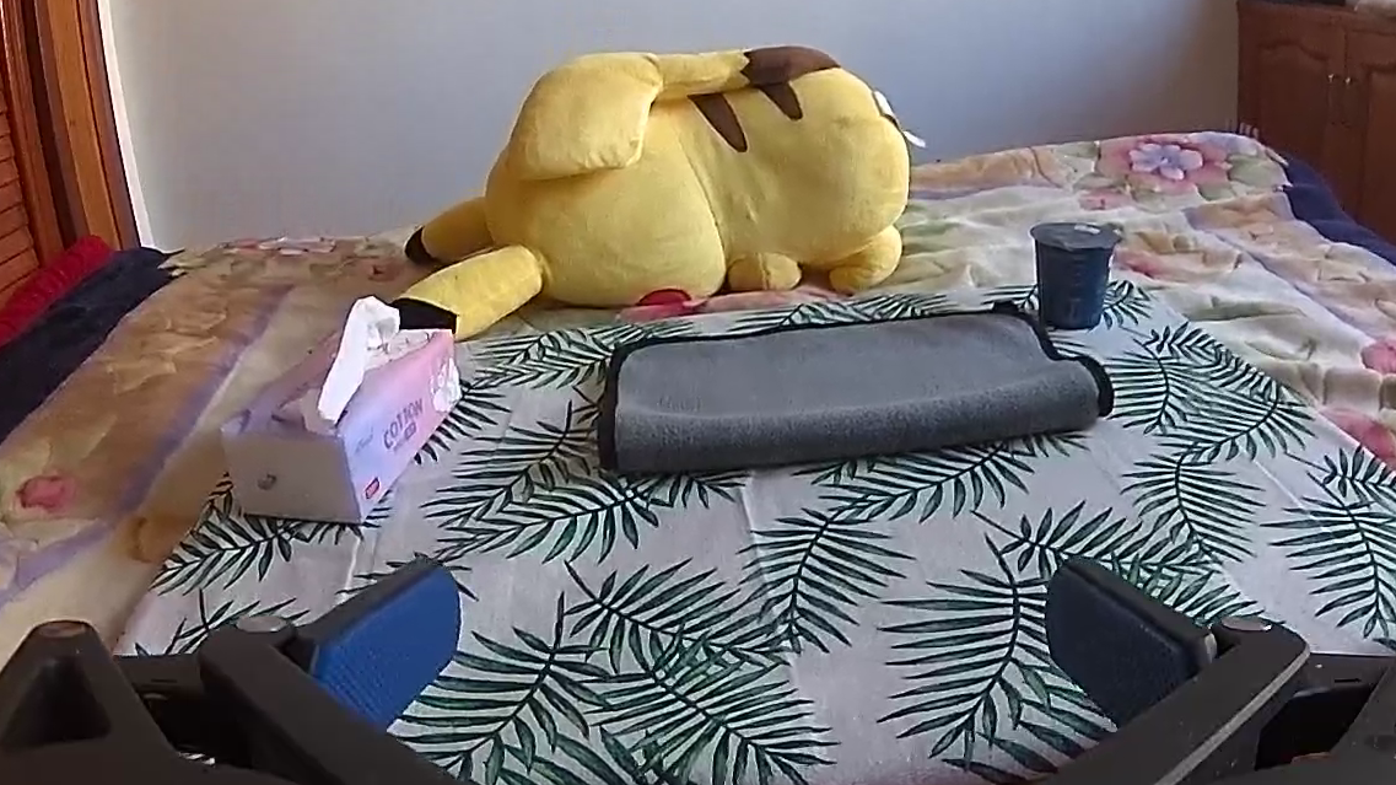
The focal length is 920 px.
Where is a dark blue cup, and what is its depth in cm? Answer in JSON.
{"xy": [1073, 273], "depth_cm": 62.8}
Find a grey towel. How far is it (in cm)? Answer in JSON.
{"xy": [850, 386], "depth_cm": 54.1}
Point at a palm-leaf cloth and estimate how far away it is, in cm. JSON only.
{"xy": [752, 586], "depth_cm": 39.4}
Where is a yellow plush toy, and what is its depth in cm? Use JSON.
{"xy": [690, 187], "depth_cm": 77.7}
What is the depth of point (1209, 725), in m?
0.072
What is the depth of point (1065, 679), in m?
0.311
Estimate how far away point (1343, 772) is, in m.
0.060
